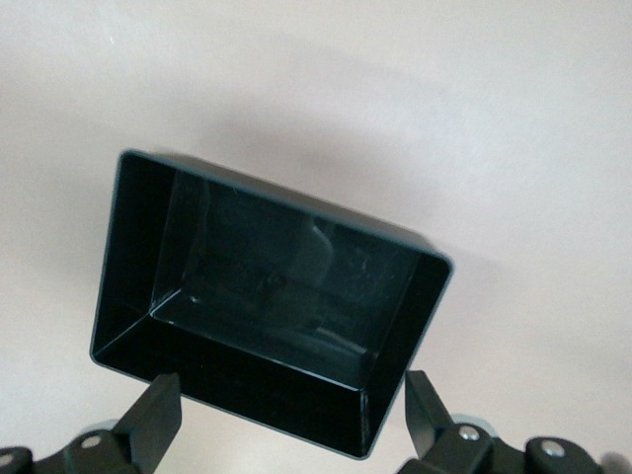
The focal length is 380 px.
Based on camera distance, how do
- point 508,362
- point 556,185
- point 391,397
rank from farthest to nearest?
point 508,362 > point 556,185 > point 391,397

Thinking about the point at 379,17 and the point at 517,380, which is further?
the point at 517,380

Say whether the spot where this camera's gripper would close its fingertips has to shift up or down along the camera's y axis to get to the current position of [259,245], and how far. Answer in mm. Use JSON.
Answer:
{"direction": "up", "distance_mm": 52}

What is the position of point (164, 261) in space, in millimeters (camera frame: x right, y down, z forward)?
(-195, 29, 481)

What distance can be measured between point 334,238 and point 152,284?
0.243 m

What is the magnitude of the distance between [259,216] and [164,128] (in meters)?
0.149

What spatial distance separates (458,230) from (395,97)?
6.27 inches

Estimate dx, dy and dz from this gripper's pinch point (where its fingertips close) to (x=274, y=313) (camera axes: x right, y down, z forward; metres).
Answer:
(-0.045, 0.034, 0.314)

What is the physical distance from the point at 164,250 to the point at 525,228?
0.423 metres

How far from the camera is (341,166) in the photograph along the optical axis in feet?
1.386

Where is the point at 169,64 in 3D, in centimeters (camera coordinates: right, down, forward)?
(-16.5, -19.3, 42.0)

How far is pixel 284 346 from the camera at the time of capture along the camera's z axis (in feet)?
1.598

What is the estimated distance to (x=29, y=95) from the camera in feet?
1.481

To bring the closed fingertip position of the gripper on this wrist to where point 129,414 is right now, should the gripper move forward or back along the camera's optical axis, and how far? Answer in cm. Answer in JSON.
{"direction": "back", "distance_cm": 4.6}

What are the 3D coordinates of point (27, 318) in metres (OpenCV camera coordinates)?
(-0.414, 0.114, 0.538)

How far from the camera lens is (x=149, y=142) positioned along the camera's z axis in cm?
44.7

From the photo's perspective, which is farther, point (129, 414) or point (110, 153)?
point (110, 153)

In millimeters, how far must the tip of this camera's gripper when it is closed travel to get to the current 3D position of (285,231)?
292

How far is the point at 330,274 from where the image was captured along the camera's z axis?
1.484ft

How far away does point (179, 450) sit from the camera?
0.559 m

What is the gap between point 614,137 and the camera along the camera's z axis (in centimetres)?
37.6

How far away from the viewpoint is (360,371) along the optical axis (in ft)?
1.570

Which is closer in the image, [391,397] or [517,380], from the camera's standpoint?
[391,397]

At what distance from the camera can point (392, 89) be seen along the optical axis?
39.4 centimetres

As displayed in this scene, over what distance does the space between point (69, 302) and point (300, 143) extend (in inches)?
15.31

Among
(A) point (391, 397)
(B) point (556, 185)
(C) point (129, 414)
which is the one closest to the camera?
(C) point (129, 414)

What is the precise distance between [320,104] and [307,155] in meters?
0.056
